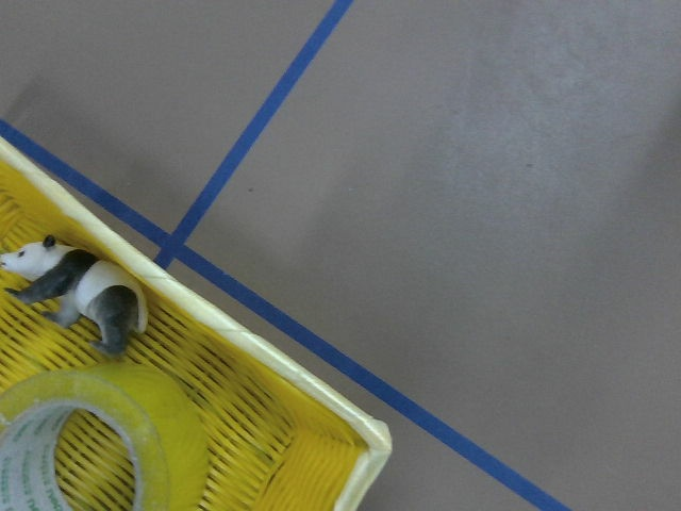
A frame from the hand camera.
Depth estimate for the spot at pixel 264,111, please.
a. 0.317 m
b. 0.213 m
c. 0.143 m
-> a.
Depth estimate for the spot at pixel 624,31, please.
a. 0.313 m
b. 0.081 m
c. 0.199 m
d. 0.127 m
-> a.
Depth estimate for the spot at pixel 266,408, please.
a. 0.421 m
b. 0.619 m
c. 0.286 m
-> c.
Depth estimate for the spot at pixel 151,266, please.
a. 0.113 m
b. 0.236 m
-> b.
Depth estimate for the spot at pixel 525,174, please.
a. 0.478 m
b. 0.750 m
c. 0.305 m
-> c.
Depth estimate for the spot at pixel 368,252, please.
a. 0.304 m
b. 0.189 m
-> a.
